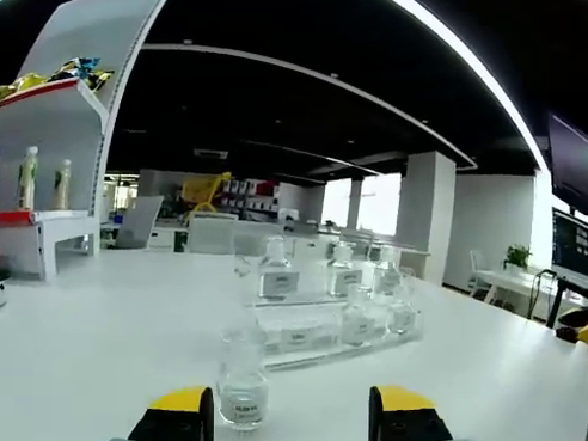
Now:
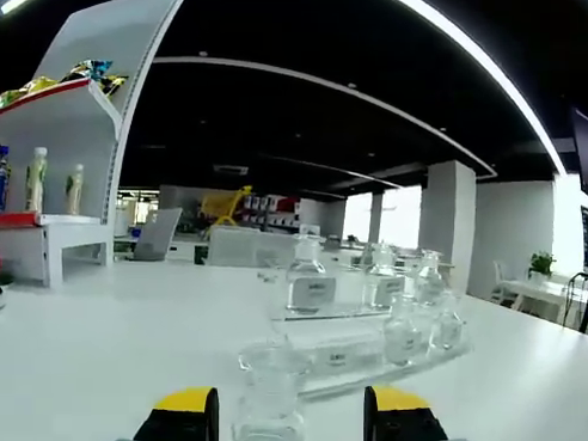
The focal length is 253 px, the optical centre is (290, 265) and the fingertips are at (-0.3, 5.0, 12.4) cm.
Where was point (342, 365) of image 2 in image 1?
[302, 343]
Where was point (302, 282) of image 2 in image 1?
[271, 275]
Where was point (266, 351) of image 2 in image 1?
[240, 331]
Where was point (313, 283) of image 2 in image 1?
[280, 276]
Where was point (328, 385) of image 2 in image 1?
[289, 360]
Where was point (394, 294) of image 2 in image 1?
[351, 285]
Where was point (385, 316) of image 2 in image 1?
[342, 303]
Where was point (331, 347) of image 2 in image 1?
[294, 329]
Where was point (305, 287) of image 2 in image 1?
[273, 279]
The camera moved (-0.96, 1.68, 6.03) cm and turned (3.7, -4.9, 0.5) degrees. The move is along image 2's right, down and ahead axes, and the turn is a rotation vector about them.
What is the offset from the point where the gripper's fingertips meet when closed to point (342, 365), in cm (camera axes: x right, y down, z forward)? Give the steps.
In image 1: (302, 343)
Lens distortion: too large to triangulate
Estimated depth ≈ 24.0 cm
Right of the camera ≈ 5.3 cm
Down from the camera ≈ 10.1 cm
Offset = (right, down, depth) - fingertips = (5.3, 10.1, 24.0) - (-0.3, 5.0, 12.4) = (5.6, 5.1, 11.6) cm
Is that point where the fingertips would close? no
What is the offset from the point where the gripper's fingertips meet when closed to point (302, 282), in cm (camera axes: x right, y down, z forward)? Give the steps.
In image 1: (271, 275)
Lens distortion: small
Without the rotation = (271, 275) rotated by (-3.7, 4.9, -0.5) degrees = (293, 291)
Parallax in x = 293 - 302 = -9 px, too small to triangulate
Estimated depth ≈ 27.1 cm
Right of the camera = (x - centre x) · depth / focal length = (302 - 290) · 27.1 / 253 = 1.3 cm
Down from the camera = (y - centre y) · depth / focal length = (282 - 265) · 27.1 / 253 = 1.8 cm
Offset = (right, down, depth) - fingertips = (1.3, 1.8, 27.1) - (-0.3, 5.0, 12.4) = (1.6, -3.2, 14.7) cm
Is that point where the fingertips would close? no
